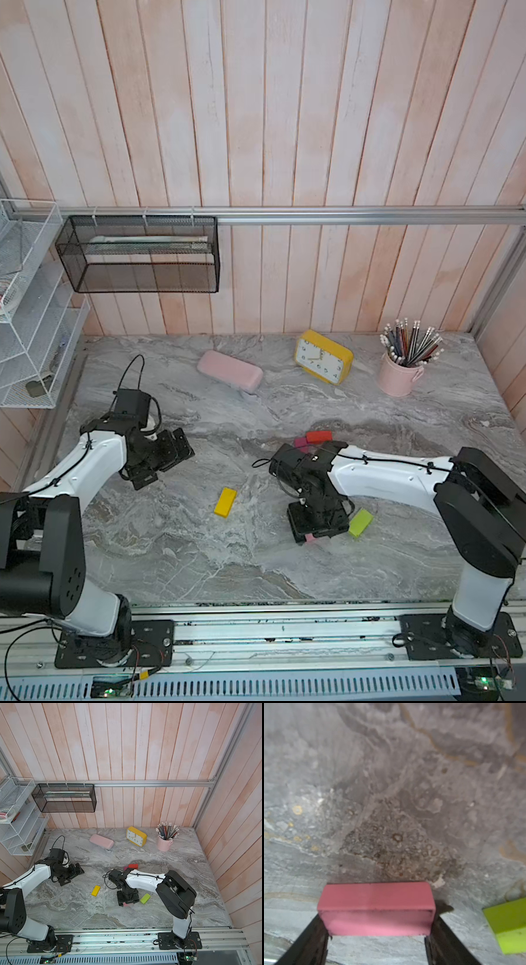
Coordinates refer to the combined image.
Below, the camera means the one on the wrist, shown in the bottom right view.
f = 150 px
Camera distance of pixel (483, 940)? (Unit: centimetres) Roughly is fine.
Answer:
13
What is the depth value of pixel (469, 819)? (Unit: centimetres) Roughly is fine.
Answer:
6
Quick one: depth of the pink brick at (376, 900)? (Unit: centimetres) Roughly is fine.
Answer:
7
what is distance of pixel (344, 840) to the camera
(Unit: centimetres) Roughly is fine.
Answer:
7
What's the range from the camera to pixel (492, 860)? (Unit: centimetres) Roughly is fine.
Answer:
8
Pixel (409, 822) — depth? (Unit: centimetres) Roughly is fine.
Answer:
6
